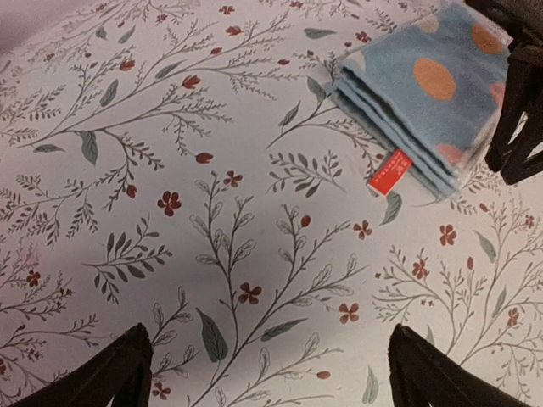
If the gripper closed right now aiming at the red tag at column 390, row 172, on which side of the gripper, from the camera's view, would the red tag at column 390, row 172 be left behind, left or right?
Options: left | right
right
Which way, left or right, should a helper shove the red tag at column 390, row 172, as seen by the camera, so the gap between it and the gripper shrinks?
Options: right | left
left
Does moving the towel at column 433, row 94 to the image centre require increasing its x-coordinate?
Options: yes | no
no
